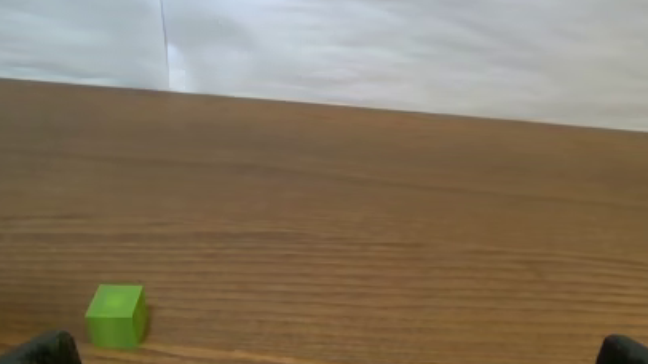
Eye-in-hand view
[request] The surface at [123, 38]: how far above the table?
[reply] 6.0 cm
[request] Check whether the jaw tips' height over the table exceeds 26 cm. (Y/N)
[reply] N
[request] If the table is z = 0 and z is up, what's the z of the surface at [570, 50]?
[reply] 8.9 cm
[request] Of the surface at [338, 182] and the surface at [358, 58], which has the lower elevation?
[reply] the surface at [338, 182]
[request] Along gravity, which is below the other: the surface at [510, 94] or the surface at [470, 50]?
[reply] the surface at [510, 94]
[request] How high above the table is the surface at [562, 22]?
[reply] 11.9 cm
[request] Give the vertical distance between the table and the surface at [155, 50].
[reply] 4.9 cm
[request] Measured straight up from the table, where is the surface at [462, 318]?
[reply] 0.0 cm
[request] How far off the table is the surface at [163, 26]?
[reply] 7.8 cm
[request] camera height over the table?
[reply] 25.0 cm
